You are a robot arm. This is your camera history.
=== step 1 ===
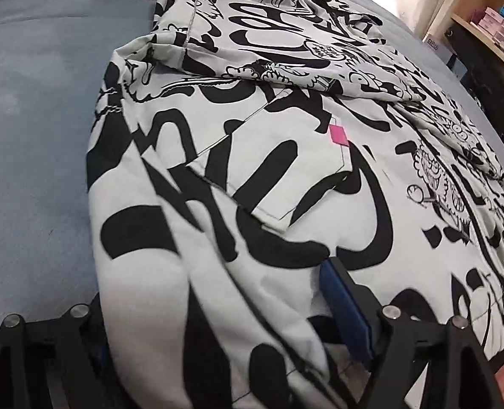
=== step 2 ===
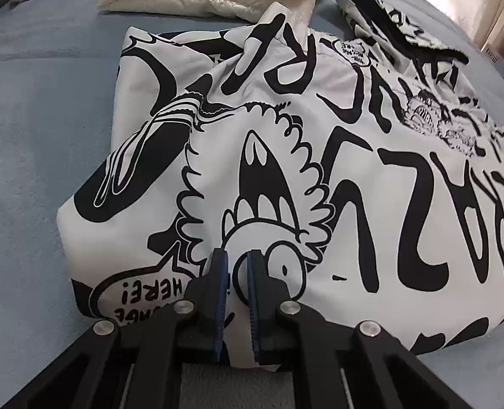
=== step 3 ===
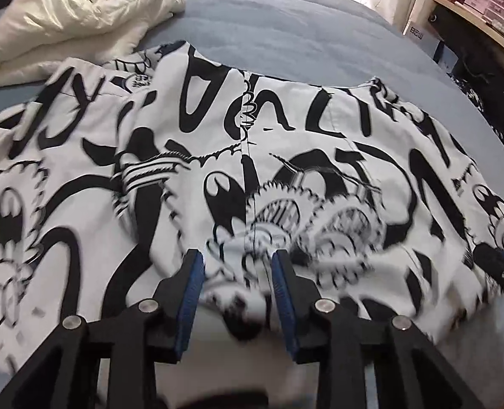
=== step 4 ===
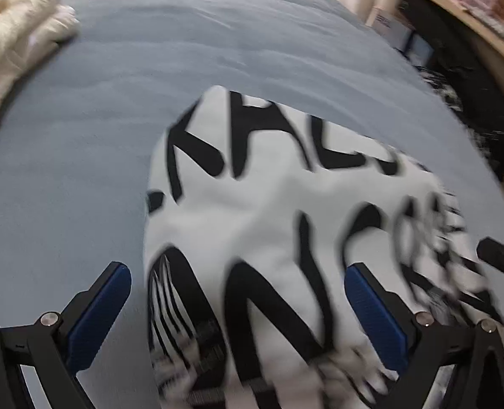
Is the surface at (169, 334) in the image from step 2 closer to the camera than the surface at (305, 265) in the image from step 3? yep
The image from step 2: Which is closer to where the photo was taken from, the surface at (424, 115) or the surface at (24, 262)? surface at (24, 262)
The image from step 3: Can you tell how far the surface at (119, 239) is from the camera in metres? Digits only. 0.159
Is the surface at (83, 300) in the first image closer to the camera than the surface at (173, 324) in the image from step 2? nope
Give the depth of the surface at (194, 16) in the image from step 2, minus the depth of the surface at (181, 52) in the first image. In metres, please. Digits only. 0.094
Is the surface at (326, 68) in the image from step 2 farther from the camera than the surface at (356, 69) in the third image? nope
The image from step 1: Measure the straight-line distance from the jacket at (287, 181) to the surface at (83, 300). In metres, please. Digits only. 0.135
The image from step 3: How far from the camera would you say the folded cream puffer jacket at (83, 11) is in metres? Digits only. 0.210
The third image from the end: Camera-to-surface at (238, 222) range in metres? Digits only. 0.147
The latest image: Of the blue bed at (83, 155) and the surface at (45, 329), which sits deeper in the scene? blue bed at (83, 155)
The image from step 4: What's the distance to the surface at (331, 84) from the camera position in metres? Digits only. 0.378
